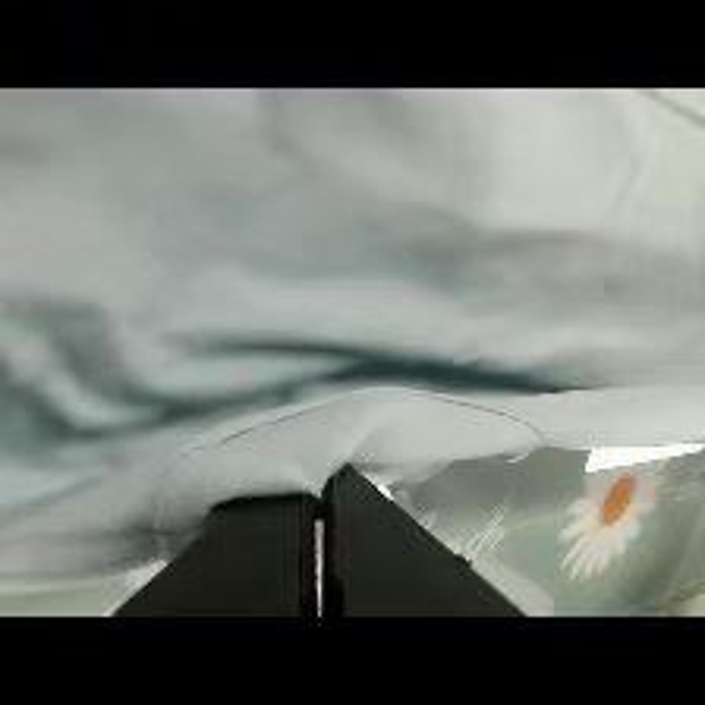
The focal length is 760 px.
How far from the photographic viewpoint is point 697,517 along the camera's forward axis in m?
0.621

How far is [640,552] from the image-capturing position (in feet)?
1.913

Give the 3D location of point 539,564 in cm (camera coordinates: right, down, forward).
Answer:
(14.0, 13.2, 49.9)

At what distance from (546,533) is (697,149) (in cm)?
24.7

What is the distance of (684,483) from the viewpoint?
0.584m

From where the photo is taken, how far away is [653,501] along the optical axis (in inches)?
22.19

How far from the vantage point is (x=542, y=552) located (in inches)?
19.55

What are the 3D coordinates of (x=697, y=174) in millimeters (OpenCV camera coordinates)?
(204, -105, 418)

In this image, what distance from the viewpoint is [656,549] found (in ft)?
1.956

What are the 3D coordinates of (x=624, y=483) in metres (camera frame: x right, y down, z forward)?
(0.207, 0.083, 0.527)

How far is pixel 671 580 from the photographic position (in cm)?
63.7

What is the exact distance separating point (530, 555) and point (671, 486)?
0.157 meters

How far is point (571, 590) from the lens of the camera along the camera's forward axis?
0.538m

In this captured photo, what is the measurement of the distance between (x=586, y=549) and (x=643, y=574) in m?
0.105

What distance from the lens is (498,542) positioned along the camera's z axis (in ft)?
1.515
